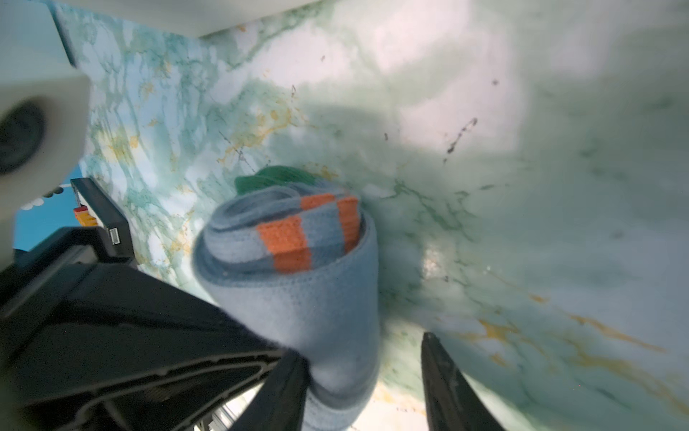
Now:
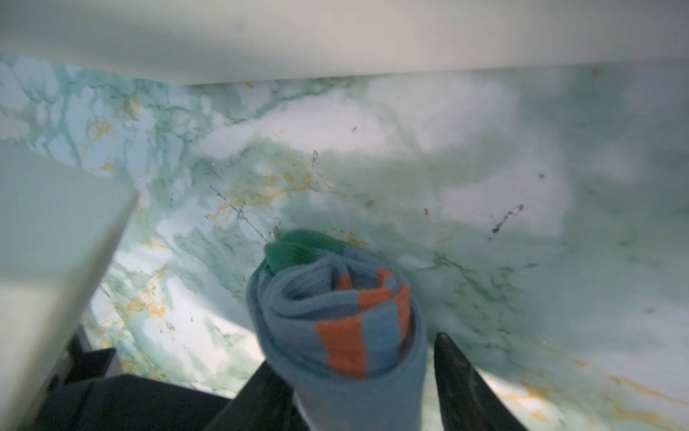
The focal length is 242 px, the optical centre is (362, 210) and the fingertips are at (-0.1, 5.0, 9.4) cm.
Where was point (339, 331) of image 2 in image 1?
[279, 229]
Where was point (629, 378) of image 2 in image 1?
[593, 317]
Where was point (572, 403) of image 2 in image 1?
[531, 346]
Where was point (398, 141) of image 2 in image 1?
[360, 64]
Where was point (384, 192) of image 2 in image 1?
[349, 120]
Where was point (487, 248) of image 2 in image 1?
[443, 171]
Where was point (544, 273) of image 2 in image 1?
[500, 196]
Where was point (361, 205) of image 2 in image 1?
[331, 136]
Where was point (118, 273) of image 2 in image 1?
[163, 217]
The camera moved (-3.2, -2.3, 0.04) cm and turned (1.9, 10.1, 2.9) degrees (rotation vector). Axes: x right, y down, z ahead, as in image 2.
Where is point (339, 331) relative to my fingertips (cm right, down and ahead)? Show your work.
In image 1: (279, 229)
Lens distortion: small
Without the rotation = (279, 229) rotated by (-1.9, -10.1, -2.9) degrees = (229, 245)
Parallax in x = 229 − 339 = -110 px
Pixels from centre = 229 − 362 = -133 px
Depth = (focal length × move right − pixels from centre × move ahead) ÷ parallax = (242 × (-3.2) − (-133) × 0.04) ÷ (-110) = (-774.4 − (-5.32)) ÷ (-110) = -769.08 ÷ (-110) = 7.0 cm
Right of the camera ≈ -0.7 cm
Down from the camera ≈ 3.3 cm
From the fingertips = (right, down, depth) − fingertips = (-0.7, 3.3, 7.0) − (-0.1, 5.0, 9.4) = (-0.6, -1.7, -2.4) cm
Would closing now pinch that exact spot? no
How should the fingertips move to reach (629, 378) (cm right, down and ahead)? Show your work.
In image 1: (593, 317)
Lens distortion: small
Without the rotation = (593, 317) rotated by (-1.9, -10.1, -2.9) degrees = (529, 302)
Parallax in x = 529 − 629 = -100 px
Pixels from centre = 529 − 362 = 167 px
Depth = (focal length × move right − pixels from centre × move ahead) ÷ parallax = (242 × (-3.2) − 167 × 0.04) ÷ (-100) = (-774.4 − 6.68) ÷ (-100) = -781.08 ÷ (-100) = 7.8 cm
Right of the camera ≈ 8.7 cm
Down from the camera ≈ 5.2 cm
From the fingertips = (right, down, depth) − fingertips = (8.7, 5.2, 7.8) − (-0.1, 5.0, 9.4) = (8.8, 0.2, -1.6) cm
Would closing now pinch that exact spot? no
